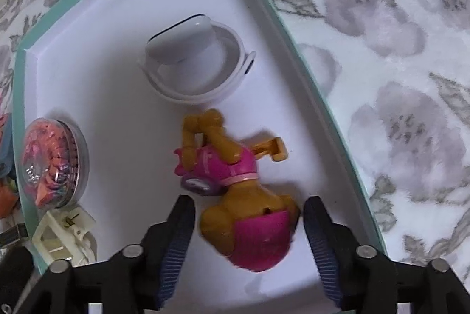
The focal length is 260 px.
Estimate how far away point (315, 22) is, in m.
0.15
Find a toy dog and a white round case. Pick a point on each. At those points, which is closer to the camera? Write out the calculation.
Toy dog: at (242, 207), depth ≈ 10.2 cm
White round case: at (195, 63), depth ≈ 16.1 cm
Comparison: 10.2 < 16.1
Answer: toy dog
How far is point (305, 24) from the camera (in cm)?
15.2
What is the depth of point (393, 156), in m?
0.13
